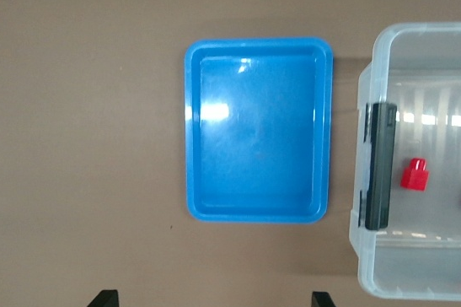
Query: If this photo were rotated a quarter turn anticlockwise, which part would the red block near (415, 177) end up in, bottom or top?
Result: top
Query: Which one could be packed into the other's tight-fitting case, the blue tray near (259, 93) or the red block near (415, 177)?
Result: the red block
